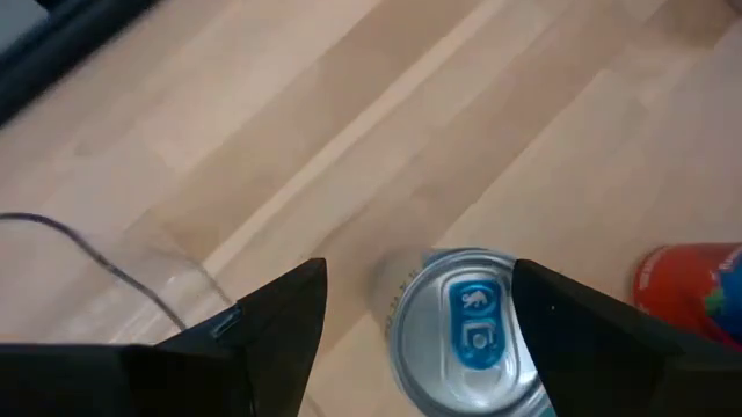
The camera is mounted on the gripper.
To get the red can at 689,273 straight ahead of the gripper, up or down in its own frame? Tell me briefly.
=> It's down.
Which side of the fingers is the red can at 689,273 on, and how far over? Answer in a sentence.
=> I need to move sideways to line up with the red can at 689,273, and the move is 16.8 cm right.
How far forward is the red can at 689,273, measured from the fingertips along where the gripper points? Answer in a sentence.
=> Projected onto the approach axis, the distance from the fingertips to the red can at 689,273 comes to 9.0 cm.
